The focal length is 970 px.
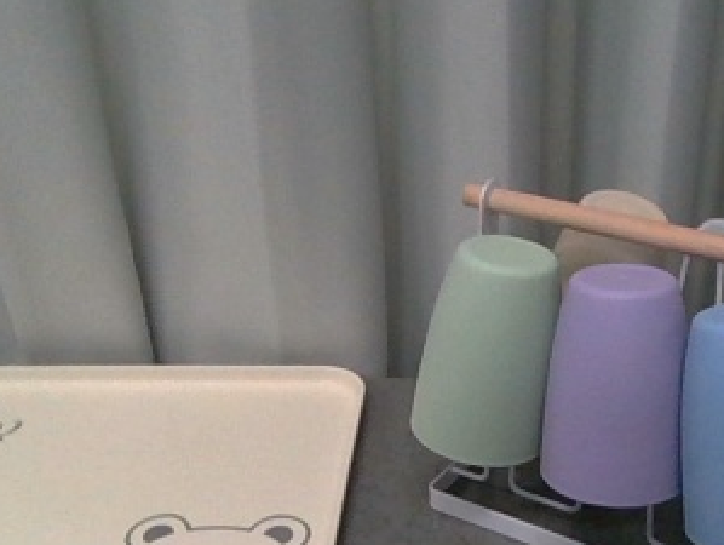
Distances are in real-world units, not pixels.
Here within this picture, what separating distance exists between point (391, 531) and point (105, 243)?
29.7cm

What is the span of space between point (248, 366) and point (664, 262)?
332mm

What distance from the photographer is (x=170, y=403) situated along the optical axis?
0.691m

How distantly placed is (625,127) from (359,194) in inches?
7.33

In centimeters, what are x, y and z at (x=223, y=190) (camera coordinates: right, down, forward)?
(-9.1, -5.4, 67.2)

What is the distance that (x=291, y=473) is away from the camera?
1.970 feet

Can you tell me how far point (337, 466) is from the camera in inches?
23.78

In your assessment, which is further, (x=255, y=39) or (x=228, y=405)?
(x=228, y=405)

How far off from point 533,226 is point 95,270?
325 mm

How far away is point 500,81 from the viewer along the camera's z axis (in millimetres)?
628

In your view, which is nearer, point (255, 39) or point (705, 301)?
point (705, 301)

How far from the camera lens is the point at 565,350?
466 mm

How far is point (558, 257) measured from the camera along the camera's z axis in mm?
525

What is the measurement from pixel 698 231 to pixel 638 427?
0.112 metres

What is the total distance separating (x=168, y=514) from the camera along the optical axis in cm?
57.3

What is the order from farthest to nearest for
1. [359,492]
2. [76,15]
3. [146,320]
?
[146,320], [76,15], [359,492]

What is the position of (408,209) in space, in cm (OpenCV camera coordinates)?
(3.4, -4.4, 69.6)

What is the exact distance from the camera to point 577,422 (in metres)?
0.460

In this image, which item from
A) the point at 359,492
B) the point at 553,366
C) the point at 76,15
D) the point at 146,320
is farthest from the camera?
the point at 146,320

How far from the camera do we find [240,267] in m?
0.697

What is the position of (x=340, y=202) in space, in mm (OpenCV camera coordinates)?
(-14, -47, 676)

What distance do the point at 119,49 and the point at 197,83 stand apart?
0.058 meters

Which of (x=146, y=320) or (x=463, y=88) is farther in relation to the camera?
(x=146, y=320)
